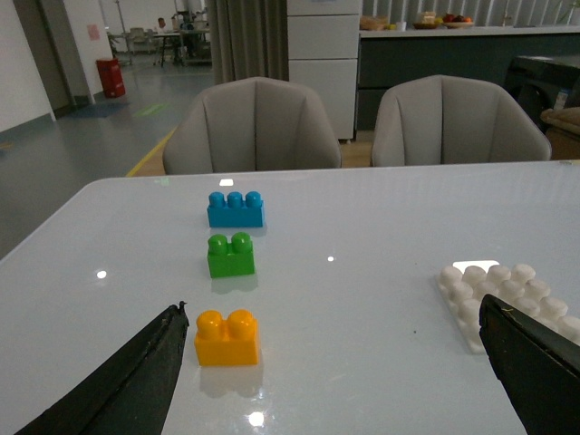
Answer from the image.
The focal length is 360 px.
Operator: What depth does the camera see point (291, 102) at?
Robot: ~1023 mm
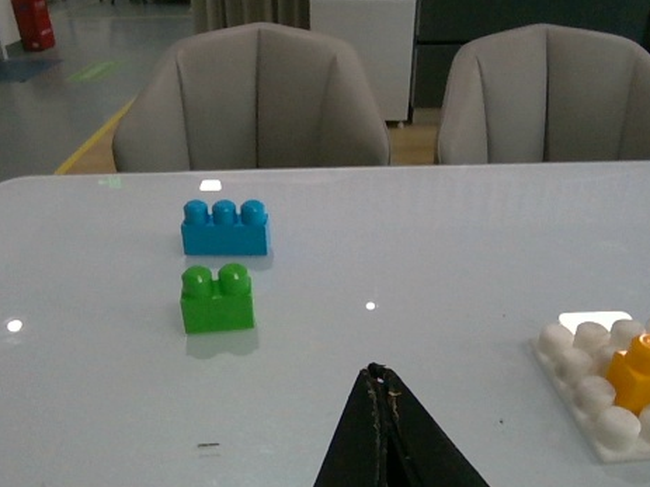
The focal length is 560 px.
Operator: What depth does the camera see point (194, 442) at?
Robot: ~404 mm
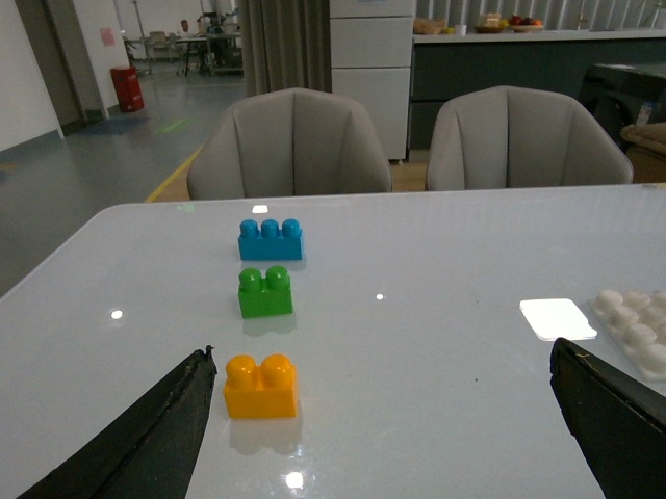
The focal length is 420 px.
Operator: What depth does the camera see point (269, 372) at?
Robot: ~366 mm
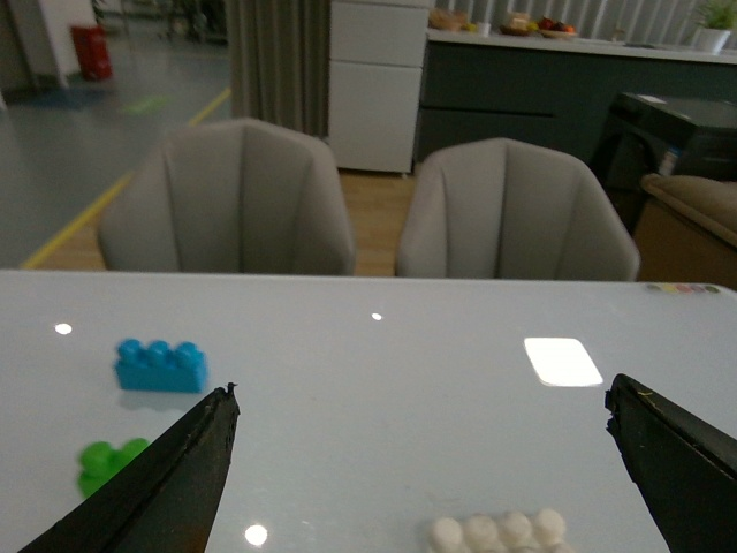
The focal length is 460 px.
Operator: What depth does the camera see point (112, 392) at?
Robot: ~538 mm
